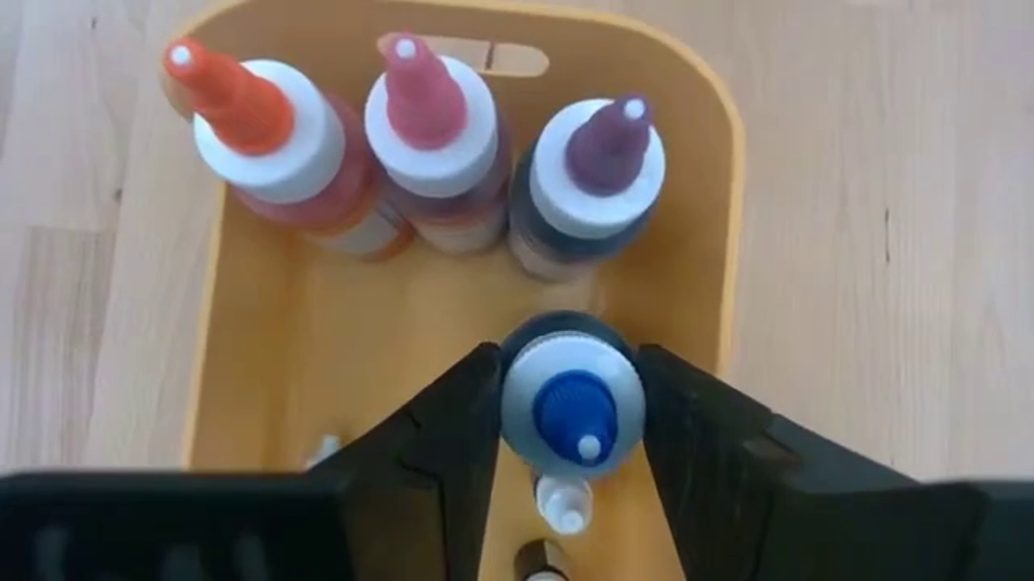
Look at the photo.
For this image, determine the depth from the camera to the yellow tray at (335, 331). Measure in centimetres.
19.9 cm
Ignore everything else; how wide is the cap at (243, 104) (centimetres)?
1.2 cm
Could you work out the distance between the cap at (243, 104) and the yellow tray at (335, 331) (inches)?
4.6 in
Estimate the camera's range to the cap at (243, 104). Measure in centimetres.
9.4 cm
